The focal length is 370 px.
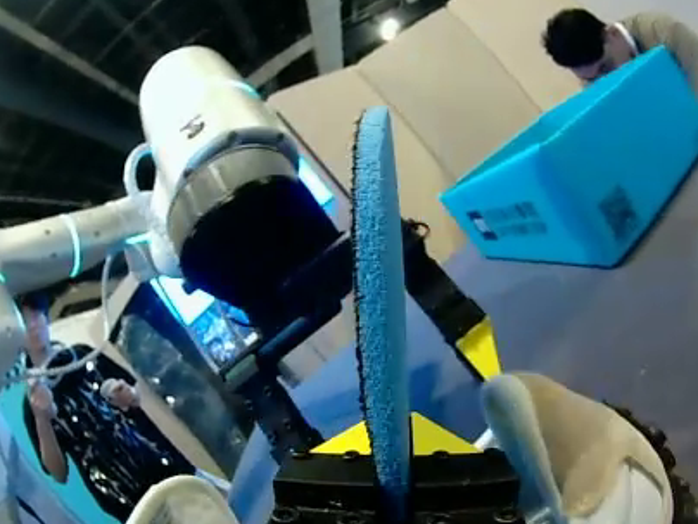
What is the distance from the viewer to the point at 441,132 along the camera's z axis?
217.9cm

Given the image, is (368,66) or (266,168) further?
(368,66)

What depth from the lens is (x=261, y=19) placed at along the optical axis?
13.506 ft

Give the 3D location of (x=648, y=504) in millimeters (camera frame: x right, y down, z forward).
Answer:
(79, 66, 57)

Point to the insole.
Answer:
(377, 289)

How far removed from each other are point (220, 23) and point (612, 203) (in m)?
5.03

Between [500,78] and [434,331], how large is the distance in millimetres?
2245

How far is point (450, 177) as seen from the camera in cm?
220.7

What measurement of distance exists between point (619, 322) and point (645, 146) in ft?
0.69

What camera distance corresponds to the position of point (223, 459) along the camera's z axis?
2.18 m

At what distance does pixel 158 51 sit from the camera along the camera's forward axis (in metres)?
3.63

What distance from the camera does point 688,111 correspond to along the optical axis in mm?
278

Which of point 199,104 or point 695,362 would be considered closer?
point 695,362

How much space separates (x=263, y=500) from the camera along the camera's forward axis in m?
0.42

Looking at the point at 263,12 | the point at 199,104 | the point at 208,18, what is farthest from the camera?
the point at 263,12

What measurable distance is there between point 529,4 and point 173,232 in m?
2.43

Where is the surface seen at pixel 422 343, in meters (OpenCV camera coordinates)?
(0.108, 0.120, 0.522)

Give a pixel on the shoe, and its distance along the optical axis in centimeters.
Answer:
(583, 471), 7.1 centimeters

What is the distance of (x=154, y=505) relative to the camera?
0.278 ft
